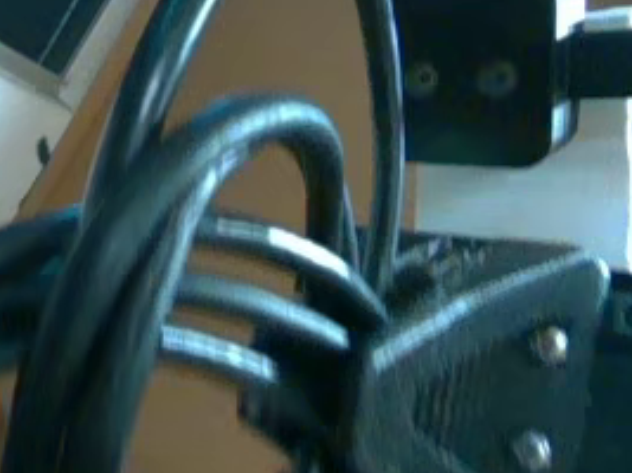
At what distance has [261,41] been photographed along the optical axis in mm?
922

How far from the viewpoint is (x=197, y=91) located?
93.3cm

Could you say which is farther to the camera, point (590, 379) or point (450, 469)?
point (590, 379)

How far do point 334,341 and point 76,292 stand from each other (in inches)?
1.94

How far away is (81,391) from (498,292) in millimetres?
90

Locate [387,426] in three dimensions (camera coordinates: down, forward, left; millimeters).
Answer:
(30, 125, -10)

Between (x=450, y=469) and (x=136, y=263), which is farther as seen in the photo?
(x=450, y=469)

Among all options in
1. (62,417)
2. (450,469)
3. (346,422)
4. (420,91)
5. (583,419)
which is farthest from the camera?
(420,91)

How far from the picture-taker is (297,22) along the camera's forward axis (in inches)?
36.02

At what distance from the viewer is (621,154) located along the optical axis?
0.668 ft

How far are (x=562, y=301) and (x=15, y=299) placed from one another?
0.381 ft

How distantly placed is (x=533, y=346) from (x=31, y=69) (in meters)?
0.832

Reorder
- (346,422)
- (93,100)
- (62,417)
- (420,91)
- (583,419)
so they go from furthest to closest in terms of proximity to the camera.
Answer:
(93,100) > (420,91) > (583,419) > (346,422) > (62,417)

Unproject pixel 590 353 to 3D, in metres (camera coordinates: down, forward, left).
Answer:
(0.025, 0.176, -0.056)

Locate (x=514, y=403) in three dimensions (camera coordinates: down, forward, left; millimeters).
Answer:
(33, 165, -38)

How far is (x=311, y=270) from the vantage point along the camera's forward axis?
0.383 feet

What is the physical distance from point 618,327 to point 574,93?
0.054m

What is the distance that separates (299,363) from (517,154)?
0.096 metres

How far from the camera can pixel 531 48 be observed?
0.185 metres

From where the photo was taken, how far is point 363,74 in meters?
0.893

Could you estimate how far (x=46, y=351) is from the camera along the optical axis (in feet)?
0.267

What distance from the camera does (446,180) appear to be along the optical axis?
0.217 metres
